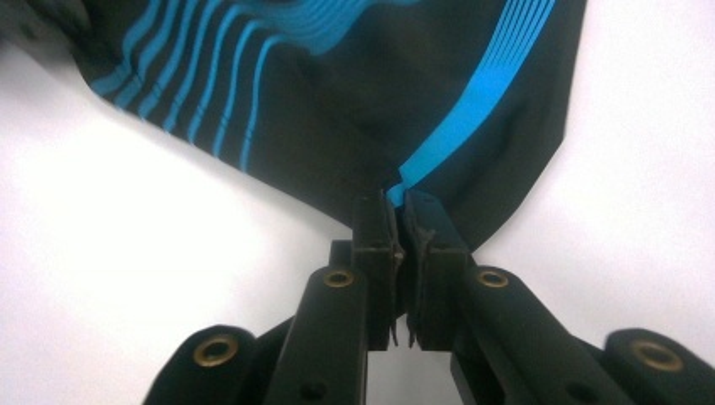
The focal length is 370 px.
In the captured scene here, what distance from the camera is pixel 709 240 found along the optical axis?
13.0 cm

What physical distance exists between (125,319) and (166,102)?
2.90 inches

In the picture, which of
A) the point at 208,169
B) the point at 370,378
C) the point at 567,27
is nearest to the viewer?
the point at 370,378

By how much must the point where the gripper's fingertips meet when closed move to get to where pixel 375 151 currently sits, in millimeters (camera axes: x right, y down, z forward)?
(-3, -24, 10)

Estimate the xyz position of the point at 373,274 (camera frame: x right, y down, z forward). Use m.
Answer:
(0.003, 0.015, 0.076)

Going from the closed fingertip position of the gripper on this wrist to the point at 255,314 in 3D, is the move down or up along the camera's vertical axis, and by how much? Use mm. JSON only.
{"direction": "down", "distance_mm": 28}

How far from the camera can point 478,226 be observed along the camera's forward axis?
0.362 ft

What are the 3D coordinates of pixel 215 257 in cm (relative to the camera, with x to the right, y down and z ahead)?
(-4.6, 1.8, 11.9)

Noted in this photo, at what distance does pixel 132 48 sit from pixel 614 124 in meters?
0.19

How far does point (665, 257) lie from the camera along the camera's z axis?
0.417ft

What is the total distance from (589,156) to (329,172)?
10.2cm

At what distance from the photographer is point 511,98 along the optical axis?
0.13 meters

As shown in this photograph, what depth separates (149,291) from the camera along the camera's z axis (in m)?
0.11

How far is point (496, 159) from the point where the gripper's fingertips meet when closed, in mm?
45

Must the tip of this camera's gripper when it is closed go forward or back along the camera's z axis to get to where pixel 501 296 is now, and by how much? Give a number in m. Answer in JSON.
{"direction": "back", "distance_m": 0.047}

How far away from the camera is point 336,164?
0.12 metres

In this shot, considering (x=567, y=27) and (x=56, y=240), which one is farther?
(x=567, y=27)

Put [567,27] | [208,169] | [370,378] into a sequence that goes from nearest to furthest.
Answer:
[370,378] < [208,169] < [567,27]

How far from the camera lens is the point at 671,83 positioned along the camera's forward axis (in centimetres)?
15.7

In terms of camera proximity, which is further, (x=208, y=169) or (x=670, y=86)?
(x=670, y=86)

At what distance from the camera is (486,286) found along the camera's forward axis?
6.8cm

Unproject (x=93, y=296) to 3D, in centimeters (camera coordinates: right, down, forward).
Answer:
(-8.1, 2.9, 11.2)

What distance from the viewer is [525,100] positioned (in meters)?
0.13

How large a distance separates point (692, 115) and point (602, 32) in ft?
0.17

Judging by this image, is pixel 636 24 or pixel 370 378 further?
pixel 636 24

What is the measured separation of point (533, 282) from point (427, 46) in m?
0.10

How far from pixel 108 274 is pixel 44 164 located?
5.0 cm
